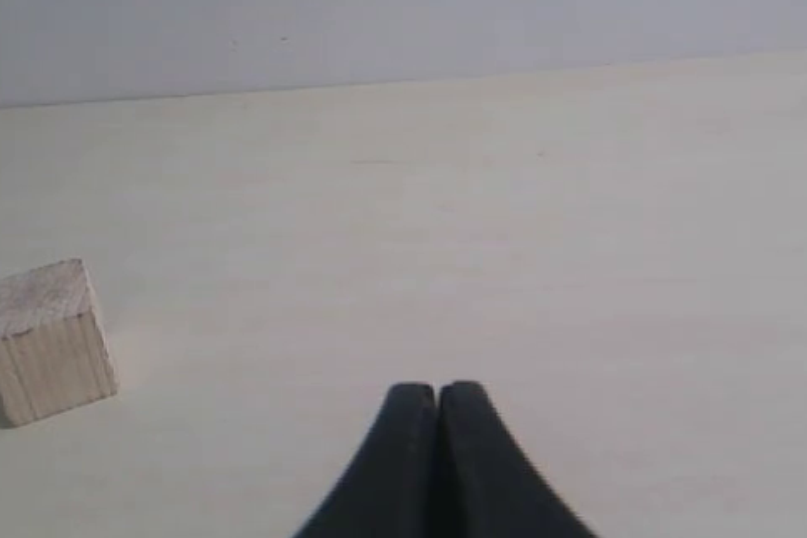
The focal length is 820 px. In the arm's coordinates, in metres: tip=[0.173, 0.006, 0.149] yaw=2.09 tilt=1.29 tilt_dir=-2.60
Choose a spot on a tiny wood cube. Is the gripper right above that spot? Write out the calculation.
Tiny wood cube: pixel (40, 340)
Spot straight below the gripper: below the image
Error right in the image ≈ -0.181 m
Error up in the image ≈ 0.187 m
Image right, in the arm's axes = (cos(yaw), sin(yaw)) = (cos(2.09), sin(2.09)) = (-0.496, 0.868)
Image up, in the arm's axes = (-sin(yaw), cos(yaw)) = (-0.868, -0.496)
Move = error right · image right + error up · image up = -0.181 · (-0.496, 0.868) + 0.187 · (-0.868, -0.496) = (-0.073, -0.250) m
New position = tip + move = (0.173, 0.006) + (-0.073, -0.250) = (0.100, -0.244) m
Length of the move = √((-0.073)² + (-0.250)²) = 0.260 m
Lined up (within 0.02 m)? 0.260 ≥ 0.02, so no
